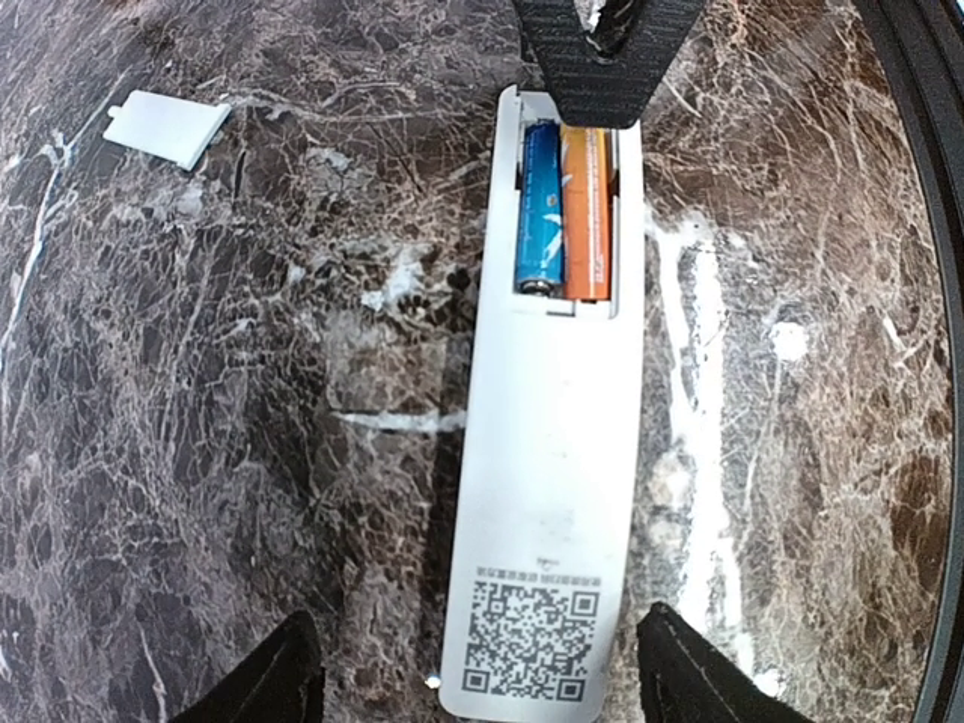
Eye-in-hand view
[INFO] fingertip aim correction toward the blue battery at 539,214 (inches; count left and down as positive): -1, -3
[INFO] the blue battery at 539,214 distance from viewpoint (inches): 4
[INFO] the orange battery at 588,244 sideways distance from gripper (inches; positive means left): -1
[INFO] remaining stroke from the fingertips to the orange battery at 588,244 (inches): 2
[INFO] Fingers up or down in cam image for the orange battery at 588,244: up
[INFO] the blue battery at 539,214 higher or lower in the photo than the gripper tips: higher
